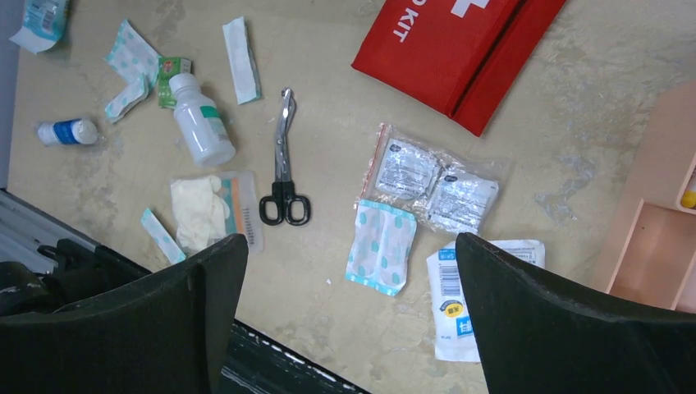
How long is the white bottle at (x=196, y=115) at its longest point? Use a full sentence.

Tip to tip, the white bottle at (x=196, y=115) measures about 10.5 centimeters.

9.6 centimeters wide hole, the white bottle at (x=196, y=115) pass or not
Reply YES or NO.

YES

Q: distance between the white bottle at (x=196, y=115) and the red pouch at (x=448, y=48)? Use a full sentence.

The vector from the white bottle at (x=196, y=115) to the red pouch at (x=448, y=48) has a length of 25.9 centimeters.

Which sits closer to the camera, the red pouch or the white bottle at (x=196, y=115), in this frame? Use a full sentence.

Measured from the camera, the closer of the red pouch and the white bottle at (x=196, y=115) is the red pouch.

